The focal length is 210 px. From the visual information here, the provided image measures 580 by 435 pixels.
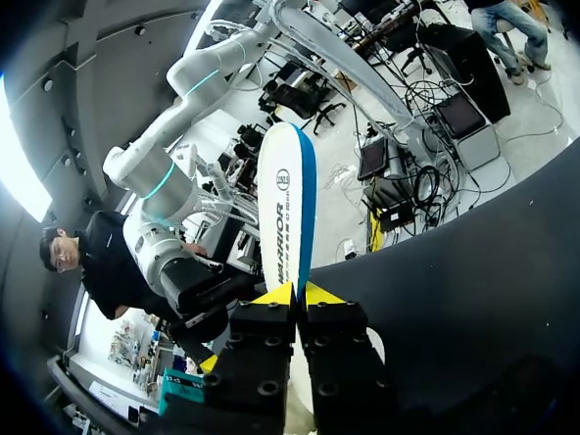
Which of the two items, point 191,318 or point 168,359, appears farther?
point 168,359

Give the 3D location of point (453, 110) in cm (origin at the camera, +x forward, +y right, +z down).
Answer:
(62.5, 73.6, -48.2)

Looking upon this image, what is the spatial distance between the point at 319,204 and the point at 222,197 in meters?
0.93

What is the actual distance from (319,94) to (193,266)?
324.5 centimetres

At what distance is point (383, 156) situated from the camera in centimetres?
94.6

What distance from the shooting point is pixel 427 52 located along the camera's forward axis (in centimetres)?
72.2

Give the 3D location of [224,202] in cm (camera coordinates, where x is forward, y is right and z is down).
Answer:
(186.2, -60.7, -13.8)

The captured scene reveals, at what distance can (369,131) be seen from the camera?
1100 millimetres

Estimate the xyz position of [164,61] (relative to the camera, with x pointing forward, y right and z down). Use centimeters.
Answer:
(267.2, -259.5, -307.6)

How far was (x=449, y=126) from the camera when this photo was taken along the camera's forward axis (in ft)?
2.08

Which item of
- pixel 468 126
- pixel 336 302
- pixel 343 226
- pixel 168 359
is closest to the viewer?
pixel 336 302

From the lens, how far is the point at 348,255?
52.05 inches

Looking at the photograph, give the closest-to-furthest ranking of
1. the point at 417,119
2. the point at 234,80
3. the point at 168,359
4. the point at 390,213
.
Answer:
1. the point at 417,119
2. the point at 390,213
3. the point at 168,359
4. the point at 234,80

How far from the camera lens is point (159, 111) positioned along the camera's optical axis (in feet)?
12.11

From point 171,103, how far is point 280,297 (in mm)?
5553

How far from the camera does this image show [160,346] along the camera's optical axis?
2.72 metres

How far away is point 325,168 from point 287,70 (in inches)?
102.59

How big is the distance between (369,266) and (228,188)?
1.77 metres

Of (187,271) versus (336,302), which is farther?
(187,271)

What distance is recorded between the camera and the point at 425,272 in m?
0.19

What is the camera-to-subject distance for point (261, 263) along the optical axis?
204.9 cm

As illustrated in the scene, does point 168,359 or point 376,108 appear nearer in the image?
point 376,108

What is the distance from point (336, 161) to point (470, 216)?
82.66 inches
